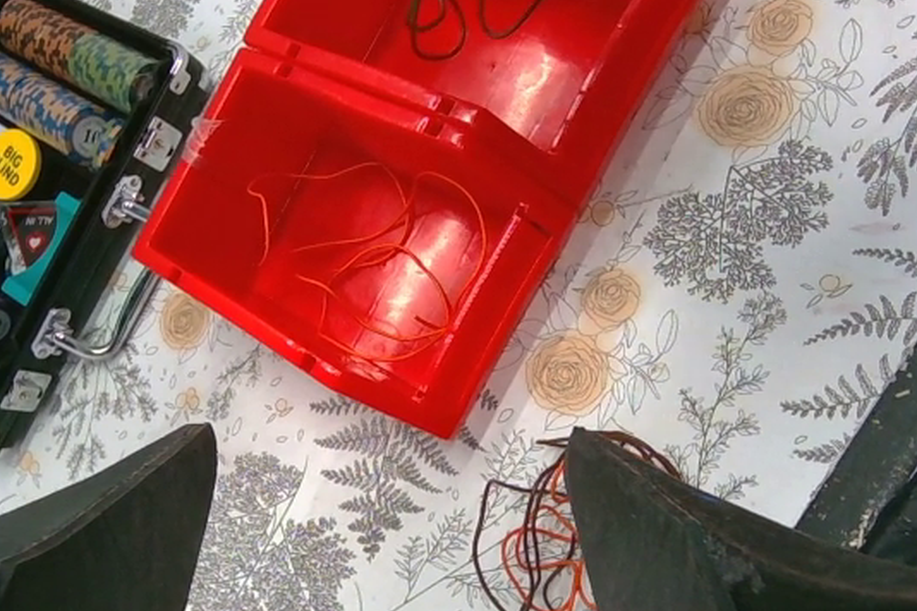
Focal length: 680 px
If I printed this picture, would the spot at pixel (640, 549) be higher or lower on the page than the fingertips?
Lower.

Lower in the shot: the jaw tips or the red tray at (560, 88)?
The jaw tips.

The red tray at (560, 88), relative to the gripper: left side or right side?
Right.

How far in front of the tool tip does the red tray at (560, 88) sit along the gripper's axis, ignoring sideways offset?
24.5 centimeters.

